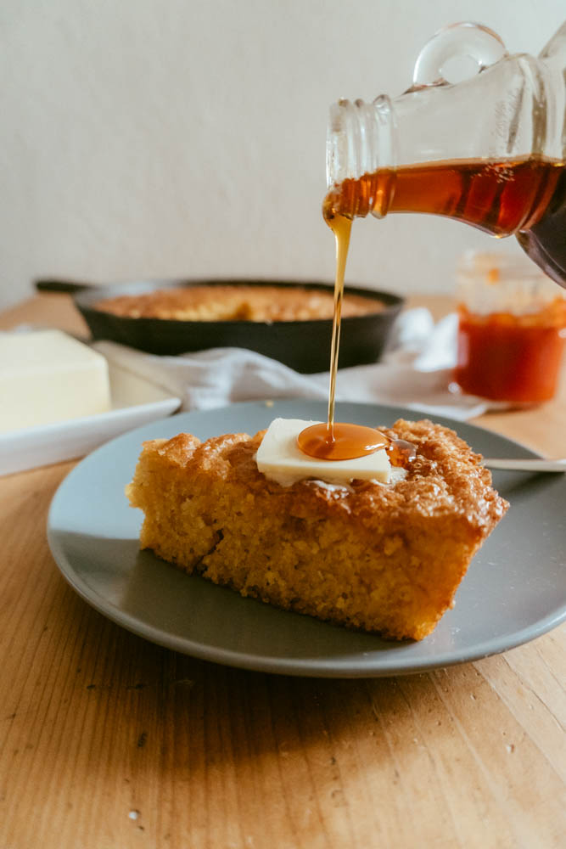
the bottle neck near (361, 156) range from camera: 0.303 meters.
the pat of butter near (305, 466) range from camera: 0.295 meters.
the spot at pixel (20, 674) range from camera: 0.272 meters.
